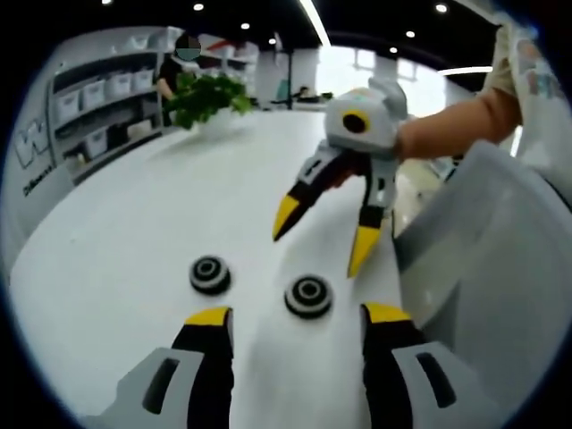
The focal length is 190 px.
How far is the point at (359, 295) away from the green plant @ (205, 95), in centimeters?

72.2 cm

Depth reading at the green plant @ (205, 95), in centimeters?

51.2 cm

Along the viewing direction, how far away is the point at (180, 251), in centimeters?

21.3 cm

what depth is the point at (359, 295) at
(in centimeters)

17.7 cm

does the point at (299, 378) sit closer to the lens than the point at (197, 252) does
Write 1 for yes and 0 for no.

1

